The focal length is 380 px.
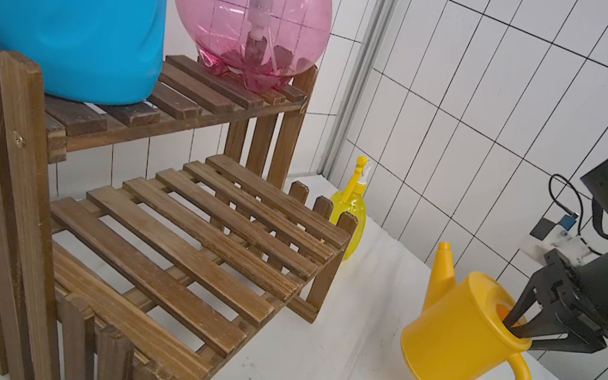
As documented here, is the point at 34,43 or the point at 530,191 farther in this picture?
the point at 530,191

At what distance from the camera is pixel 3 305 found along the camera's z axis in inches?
10.96

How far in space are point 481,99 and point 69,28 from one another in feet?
2.229

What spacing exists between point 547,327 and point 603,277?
0.065 meters

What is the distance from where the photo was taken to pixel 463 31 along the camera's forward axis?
732 mm

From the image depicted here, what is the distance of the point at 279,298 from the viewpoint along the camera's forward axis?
32.9cm

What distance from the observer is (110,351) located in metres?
0.223

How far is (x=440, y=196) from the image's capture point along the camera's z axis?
778 millimetres

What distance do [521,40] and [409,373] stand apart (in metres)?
0.551

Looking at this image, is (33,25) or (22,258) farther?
(22,258)

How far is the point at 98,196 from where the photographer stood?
1.116 ft

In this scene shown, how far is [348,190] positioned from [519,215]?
0.334 meters

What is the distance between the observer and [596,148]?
0.606 meters

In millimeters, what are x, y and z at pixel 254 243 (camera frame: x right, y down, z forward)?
(-47, 51, 374)

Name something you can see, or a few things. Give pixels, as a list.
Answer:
- brown shelf rack (167, 261)

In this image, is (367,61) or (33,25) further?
(367,61)

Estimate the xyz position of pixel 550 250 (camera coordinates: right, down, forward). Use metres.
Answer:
(0.252, 0.059, 0.376)

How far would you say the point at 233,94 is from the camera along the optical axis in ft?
1.134
